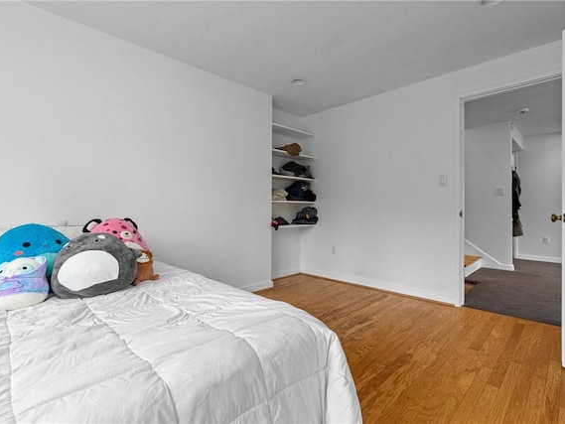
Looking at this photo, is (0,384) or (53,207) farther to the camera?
(53,207)

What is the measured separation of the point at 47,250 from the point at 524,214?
6.86 meters

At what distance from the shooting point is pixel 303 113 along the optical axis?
4074 millimetres

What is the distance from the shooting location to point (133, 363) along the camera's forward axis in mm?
712

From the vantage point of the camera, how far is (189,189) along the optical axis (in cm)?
270

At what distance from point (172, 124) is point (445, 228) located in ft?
9.04

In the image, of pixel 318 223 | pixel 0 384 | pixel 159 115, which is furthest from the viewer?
pixel 318 223

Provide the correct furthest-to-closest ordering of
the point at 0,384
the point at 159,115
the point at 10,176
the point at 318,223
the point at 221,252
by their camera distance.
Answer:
the point at 318,223 → the point at 221,252 → the point at 159,115 → the point at 10,176 → the point at 0,384

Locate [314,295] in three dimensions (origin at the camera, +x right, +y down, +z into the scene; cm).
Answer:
(34, 90, 315)

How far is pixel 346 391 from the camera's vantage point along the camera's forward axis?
93 centimetres

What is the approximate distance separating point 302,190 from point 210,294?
276 cm

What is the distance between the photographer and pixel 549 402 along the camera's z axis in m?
1.42

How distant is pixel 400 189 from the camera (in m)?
3.23

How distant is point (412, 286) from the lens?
313 centimetres

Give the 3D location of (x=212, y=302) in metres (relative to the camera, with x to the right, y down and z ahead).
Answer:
(-0.28, 0.36, 1.18)

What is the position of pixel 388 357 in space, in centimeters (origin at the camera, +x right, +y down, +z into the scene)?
(67, 92, 184)

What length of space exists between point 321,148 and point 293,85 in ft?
3.50

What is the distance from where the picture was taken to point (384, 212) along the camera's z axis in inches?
132

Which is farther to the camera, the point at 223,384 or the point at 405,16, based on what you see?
the point at 405,16

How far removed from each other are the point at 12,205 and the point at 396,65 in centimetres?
314

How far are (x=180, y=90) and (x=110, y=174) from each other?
979 millimetres

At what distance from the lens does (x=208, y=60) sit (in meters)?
2.61

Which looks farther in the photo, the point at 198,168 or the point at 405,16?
the point at 198,168
